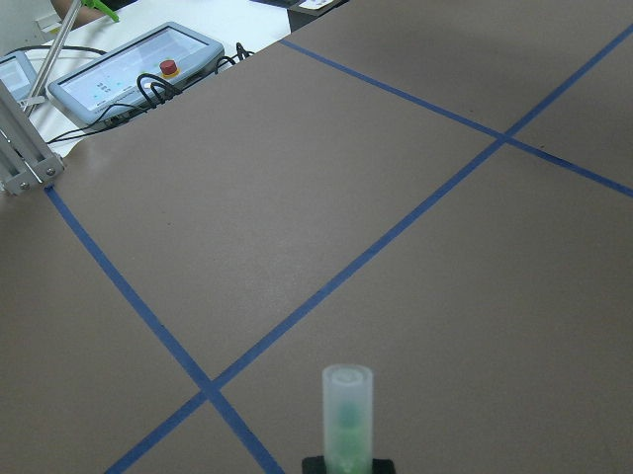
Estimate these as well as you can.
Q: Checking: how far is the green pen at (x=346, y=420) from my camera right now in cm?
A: about 15.0 cm
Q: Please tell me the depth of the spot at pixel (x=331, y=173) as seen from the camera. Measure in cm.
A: about 50.3 cm
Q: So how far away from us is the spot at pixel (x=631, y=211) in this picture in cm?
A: about 41.5 cm
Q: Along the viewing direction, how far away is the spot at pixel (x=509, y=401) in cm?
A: about 32.3 cm
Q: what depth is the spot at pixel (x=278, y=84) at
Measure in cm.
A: about 63.4 cm
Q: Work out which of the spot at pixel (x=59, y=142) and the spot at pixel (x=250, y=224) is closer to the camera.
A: the spot at pixel (x=250, y=224)
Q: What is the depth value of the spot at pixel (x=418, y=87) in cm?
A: about 58.6 cm
